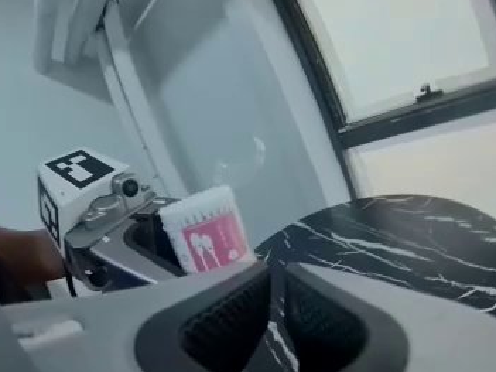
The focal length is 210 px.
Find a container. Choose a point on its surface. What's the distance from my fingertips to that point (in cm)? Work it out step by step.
Where the fingertips would meet: pixel (265, 258), depth ≈ 10.7 cm
Container: pixel (207, 228), depth ≈ 12.0 cm
Forward = object depth - fingertip depth = 12.0 - 10.7 = 1.3 cm
Right of the fingertips ≈ -3.6 cm
Down from the fingertips ≈ -1.1 cm
Distance = √(forward² + right² + down²) = √(1.3² + (-3.6)² + (-1.1)²) = 4.0 cm
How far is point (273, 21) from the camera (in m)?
0.784
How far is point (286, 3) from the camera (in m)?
0.831
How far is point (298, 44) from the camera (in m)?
0.864
